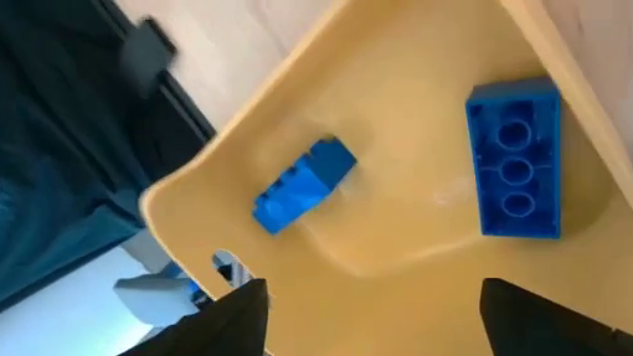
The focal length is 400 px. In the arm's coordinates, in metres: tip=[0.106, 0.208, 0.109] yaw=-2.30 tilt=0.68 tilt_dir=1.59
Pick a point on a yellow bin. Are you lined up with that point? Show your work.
Yellow bin: pixel (376, 266)
Spot straight below the gripper: (466, 146)
Offset right in the image ≈ -0.036 m
Offset up in the image ≈ -0.111 m
Image right, in the arm's axes = (cos(yaw), sin(yaw)) = (cos(-2.30), sin(-2.30)) = (-0.666, -0.746)
Image up, in the arm's axes = (-sin(yaw), cos(yaw)) = (0.746, -0.666)
Move = offset right × image right + offset up × image up = -0.036 × (-0.666, -0.746) + (-0.111) × (0.746, -0.666) = (-0.059, 0.101) m
Target = tip + move = (0.106, 0.208) + (-0.059, 0.101) = (0.047, 0.309) m
Length of the move = √((-0.059)² + 0.101²) = 0.117 m
Lined up (within 0.02 m)? 0.117 ≥ 0.02, so no
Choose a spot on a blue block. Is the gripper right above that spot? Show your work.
Blue block: pixel (511, 107)
Spot straight below the gripper: (466, 146)
Offset right in the image ≈ 0.011 m
Offset up in the image ≈ 0.018 m
Image right, in the arm's axes = (cos(yaw), sin(yaw)) = (cos(-2.30), sin(-2.30)) = (-0.666, -0.746)
Image up, in the arm's axes = (-sin(yaw), cos(yaw)) = (0.746, -0.666)
Move = offset right × image right + offset up × image up = 0.011 × (-0.666, -0.746) + 0.018 × (0.746, -0.666) = (0.006, -0.020) m
Target = tip + move = (0.106, 0.208) + (0.006, -0.020) = (0.112, 0.188) m
Length of the move = √(0.006² + (-0.020)²) = 0.021 m
Lined up (within 0.02 m)? 0.021 ≥ 0.02, so no
